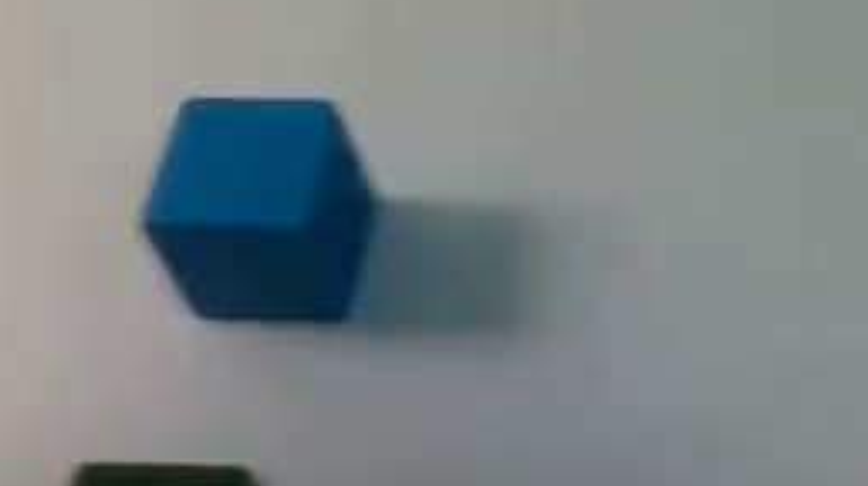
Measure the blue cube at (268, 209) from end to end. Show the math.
True span ≈ 7.0 cm
Opposite edges: (147, 205), (373, 213)
Apparent span = √((373 − 147)² + (213 − 205)²) = 226 px
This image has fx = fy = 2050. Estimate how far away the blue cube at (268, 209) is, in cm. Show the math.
Distance from the camera = focal length × true span / apparent span = 2050 × 7.0 / 226 = 63.5 cm
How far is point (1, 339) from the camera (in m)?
0.64
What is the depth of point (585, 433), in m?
0.59
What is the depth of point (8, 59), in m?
0.71
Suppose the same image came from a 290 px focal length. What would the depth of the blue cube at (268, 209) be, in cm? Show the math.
Distance from the camera = focal length × true span / apparent span = 290 × 7.0 / 226 = 9.0 cm
